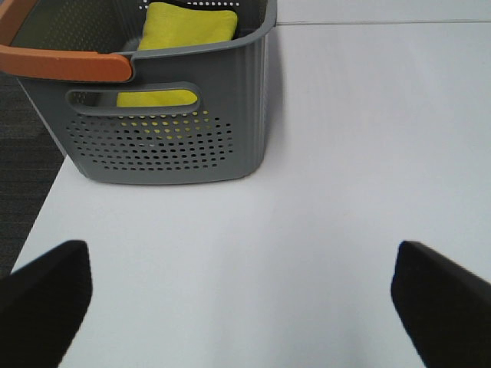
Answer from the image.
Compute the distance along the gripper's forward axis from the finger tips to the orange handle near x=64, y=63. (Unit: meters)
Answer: 0.193
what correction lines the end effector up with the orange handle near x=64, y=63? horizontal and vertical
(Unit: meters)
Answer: 0.130 to the left, 0.044 up
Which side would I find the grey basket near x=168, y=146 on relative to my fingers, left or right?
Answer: left
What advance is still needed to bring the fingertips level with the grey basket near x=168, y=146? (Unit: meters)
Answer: 0.248
